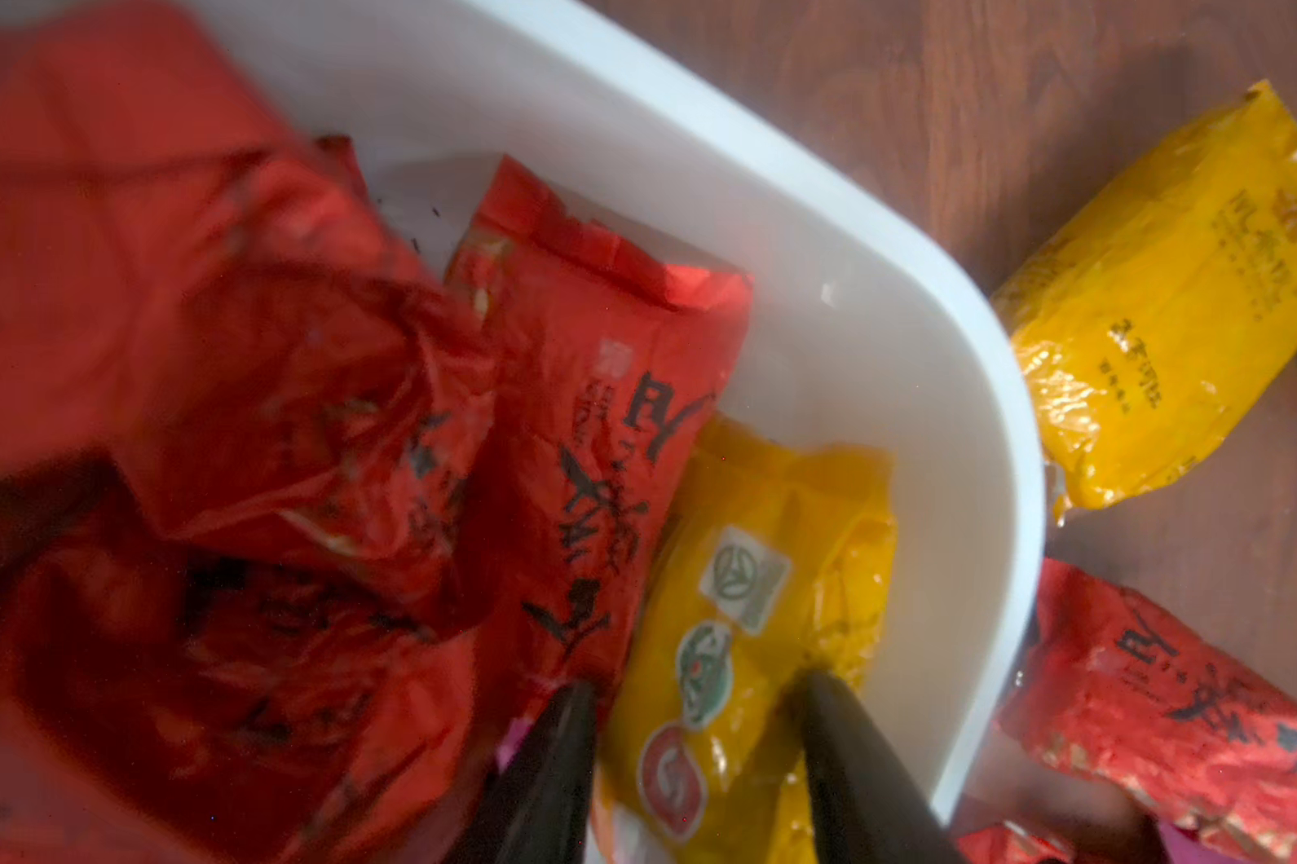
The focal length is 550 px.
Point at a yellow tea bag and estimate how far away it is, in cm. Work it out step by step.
Pixel: (1164, 305)
Endpoints: (1087, 205), (1251, 407)
Apparent size = √((1251 - 1087)² + (407 - 205)²) = 260 px
True size ≈ 6.7 cm
Depth = focal length × true size / apparent size = 550 × 6.7 / 260 = 14.2 cm
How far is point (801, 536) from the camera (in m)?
0.087
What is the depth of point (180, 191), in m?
0.065
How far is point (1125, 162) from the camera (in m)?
0.165
